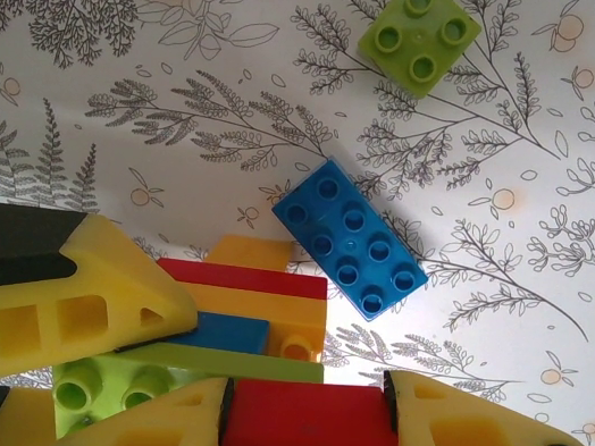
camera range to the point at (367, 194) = 19.3 cm
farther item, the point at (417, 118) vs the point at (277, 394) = the point at (417, 118)
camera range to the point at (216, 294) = 13.5 cm
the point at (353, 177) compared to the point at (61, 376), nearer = the point at (61, 376)
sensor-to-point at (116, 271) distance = 9.9 cm
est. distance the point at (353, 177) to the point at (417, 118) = 3.6 cm
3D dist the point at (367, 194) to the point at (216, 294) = 8.7 cm
